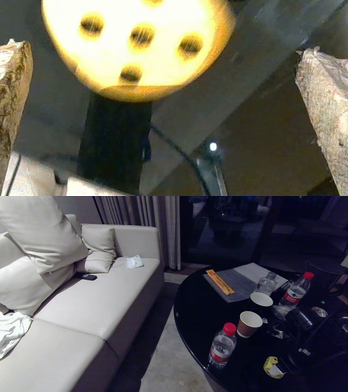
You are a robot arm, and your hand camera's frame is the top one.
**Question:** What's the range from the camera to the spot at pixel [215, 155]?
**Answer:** 221 millimeters, roughly.

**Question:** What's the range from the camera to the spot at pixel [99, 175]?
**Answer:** 222 millimeters, roughly.

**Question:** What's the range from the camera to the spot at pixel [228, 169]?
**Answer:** 230 millimeters, roughly.

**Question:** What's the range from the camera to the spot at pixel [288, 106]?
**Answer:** 201 millimeters, roughly.

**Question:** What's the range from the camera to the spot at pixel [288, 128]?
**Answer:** 212 millimeters, roughly.

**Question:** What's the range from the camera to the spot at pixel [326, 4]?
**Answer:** 167 millimeters, roughly.

